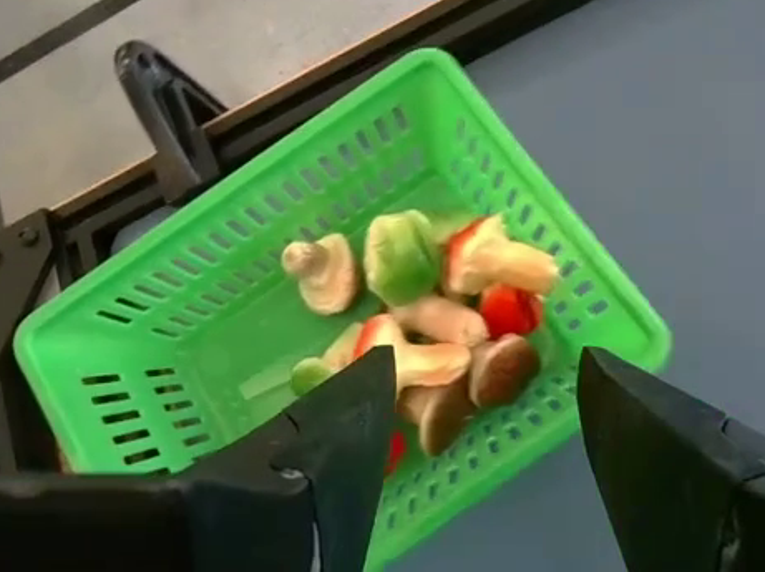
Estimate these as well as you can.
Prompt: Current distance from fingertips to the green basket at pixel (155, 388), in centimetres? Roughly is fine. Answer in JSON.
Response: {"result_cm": 14}

